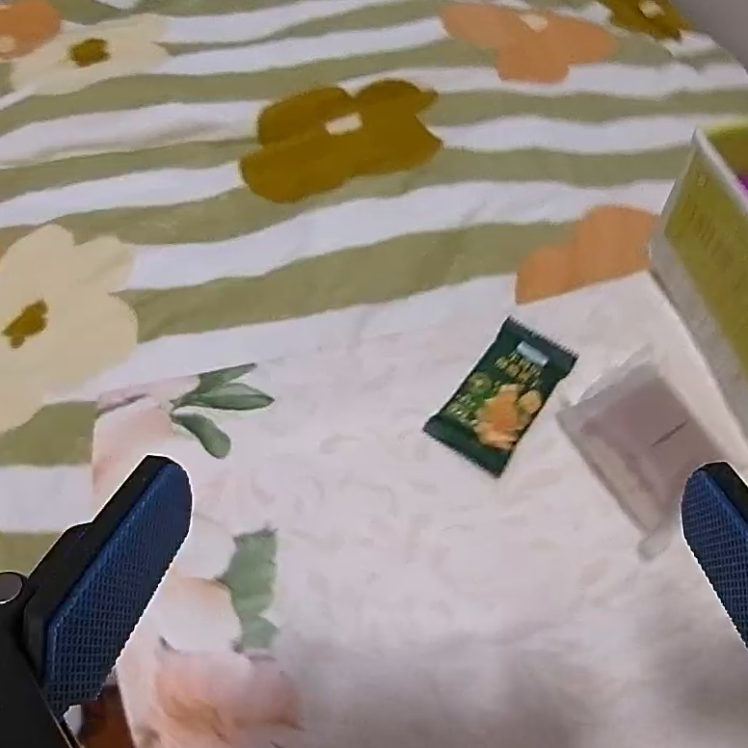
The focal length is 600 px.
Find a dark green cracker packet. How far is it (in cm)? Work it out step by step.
Position in the image: (512, 383)
Opposite edges: (471, 373), (535, 417)
Apparent size = √((535 - 471)² + (417 - 373)²) = 78 px
Actual size ≈ 5.2 cm
Depth = focal length · actual size / apparent size = 600 · 5.2 / 78 = 40.0 cm
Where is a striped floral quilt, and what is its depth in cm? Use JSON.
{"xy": [30, 209], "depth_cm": 68.2}
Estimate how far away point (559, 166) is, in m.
0.83
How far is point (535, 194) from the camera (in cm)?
79.2
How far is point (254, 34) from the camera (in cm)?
92.5
